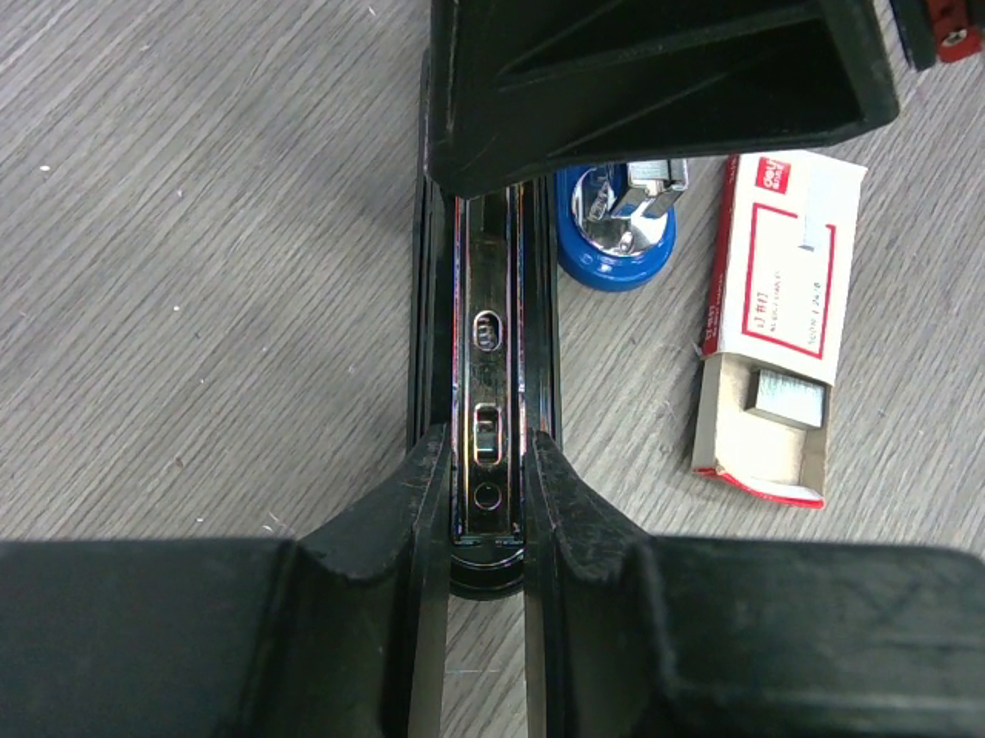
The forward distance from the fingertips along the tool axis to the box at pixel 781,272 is 5 centimetres.
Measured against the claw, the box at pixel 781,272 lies right.
